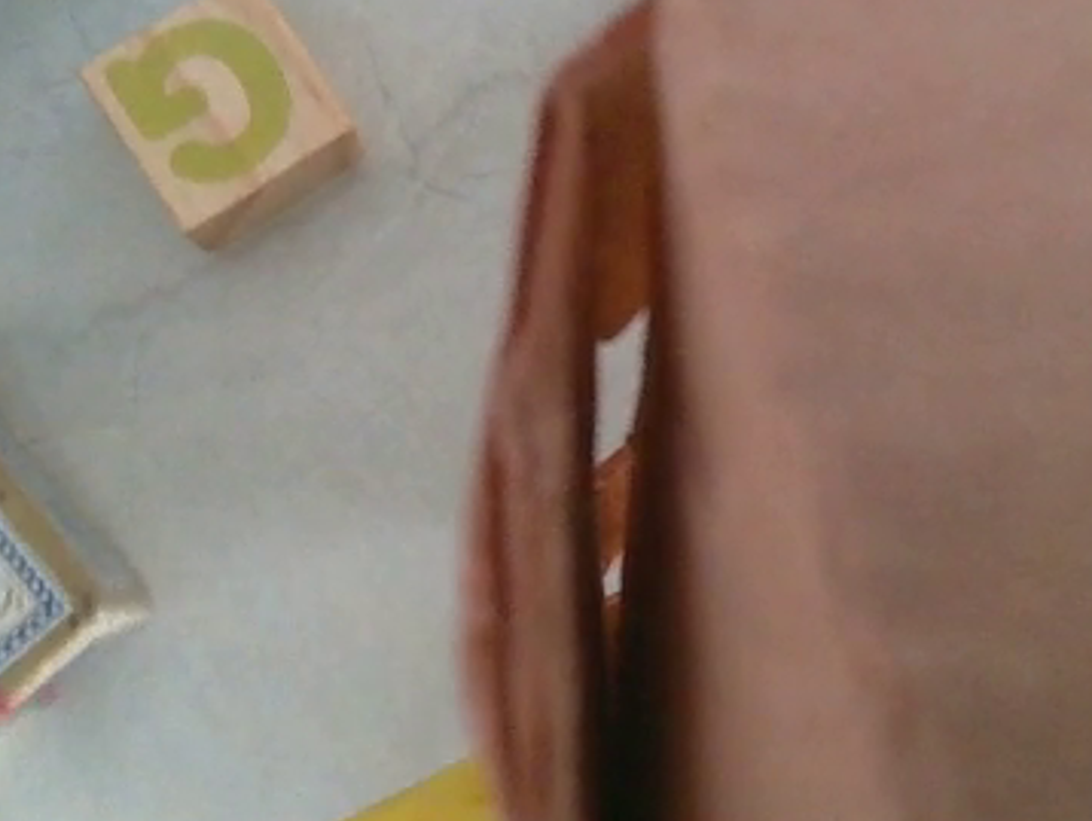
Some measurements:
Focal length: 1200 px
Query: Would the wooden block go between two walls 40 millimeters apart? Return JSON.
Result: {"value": true}
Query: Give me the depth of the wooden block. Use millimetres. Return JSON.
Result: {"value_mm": 174}
